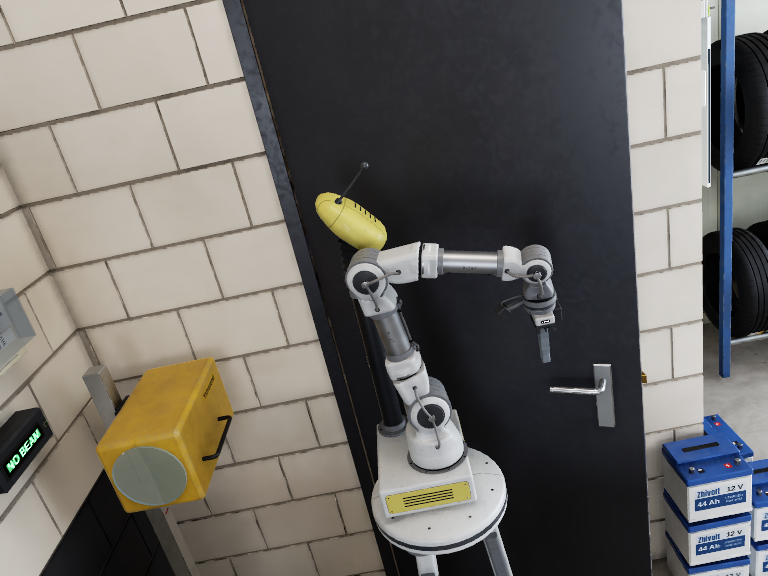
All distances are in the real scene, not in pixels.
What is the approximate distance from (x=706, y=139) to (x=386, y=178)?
3.658 feet

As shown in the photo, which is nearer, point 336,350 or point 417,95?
point 417,95

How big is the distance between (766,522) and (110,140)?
240.1 cm

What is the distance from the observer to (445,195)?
154.0 cm

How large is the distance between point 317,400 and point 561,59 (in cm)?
125.8

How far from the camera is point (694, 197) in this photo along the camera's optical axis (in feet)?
5.789

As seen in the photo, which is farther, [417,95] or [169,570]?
[169,570]

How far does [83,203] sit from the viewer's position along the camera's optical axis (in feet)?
5.634

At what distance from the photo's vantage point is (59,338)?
5.811ft

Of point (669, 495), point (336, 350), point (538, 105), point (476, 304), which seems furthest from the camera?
point (669, 495)

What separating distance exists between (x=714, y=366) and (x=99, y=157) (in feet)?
10.461

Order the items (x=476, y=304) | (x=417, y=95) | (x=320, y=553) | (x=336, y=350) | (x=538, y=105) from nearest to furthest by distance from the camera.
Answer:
(x=538, y=105), (x=417, y=95), (x=476, y=304), (x=336, y=350), (x=320, y=553)

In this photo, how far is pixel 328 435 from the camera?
6.714ft

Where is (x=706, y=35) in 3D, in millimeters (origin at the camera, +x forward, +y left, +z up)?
(1830, -976, 764)

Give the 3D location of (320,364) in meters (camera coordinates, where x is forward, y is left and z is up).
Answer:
(1.941, 0.204, -0.245)

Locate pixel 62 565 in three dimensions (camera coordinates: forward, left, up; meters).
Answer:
(1.582, 0.841, -0.726)

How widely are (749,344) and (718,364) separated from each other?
279 millimetres

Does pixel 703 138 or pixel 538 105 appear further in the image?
pixel 703 138

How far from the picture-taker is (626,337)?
4.979 feet

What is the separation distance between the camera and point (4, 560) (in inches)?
54.66

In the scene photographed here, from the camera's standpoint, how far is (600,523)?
180.8cm

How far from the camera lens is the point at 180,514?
2.157m

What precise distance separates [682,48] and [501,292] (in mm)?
807
